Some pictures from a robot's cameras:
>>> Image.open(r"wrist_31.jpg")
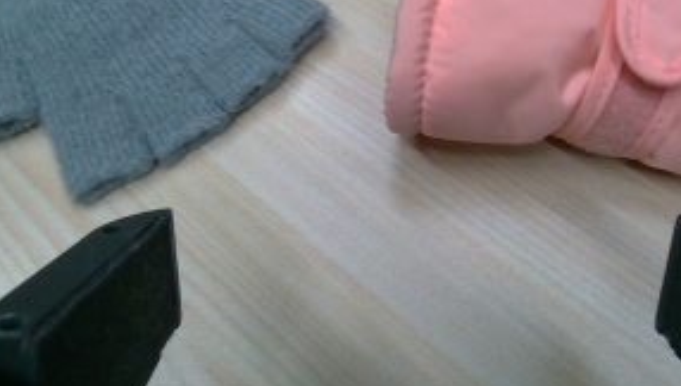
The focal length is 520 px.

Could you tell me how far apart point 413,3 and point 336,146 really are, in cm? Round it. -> 5
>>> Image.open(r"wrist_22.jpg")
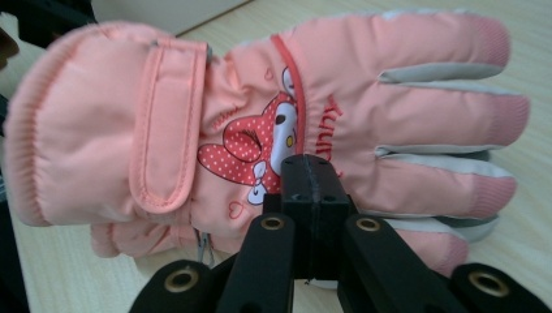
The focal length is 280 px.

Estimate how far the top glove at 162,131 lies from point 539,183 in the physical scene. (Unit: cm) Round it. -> 22
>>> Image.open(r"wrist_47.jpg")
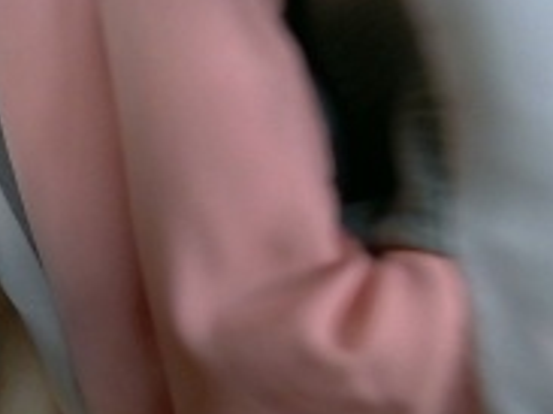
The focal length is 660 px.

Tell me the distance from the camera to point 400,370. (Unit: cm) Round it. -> 6
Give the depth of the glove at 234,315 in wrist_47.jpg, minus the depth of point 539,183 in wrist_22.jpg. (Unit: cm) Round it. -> -11
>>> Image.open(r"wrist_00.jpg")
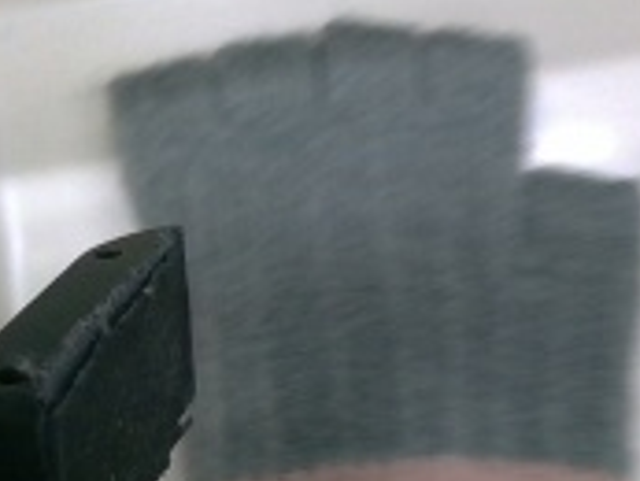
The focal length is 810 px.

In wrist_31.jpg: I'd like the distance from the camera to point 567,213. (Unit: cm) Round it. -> 13
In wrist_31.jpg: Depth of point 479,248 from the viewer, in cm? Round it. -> 13
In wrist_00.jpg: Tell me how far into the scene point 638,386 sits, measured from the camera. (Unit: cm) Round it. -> 18
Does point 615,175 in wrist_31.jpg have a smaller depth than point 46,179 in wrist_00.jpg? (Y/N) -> Y.
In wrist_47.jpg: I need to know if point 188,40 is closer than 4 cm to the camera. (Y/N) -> N.
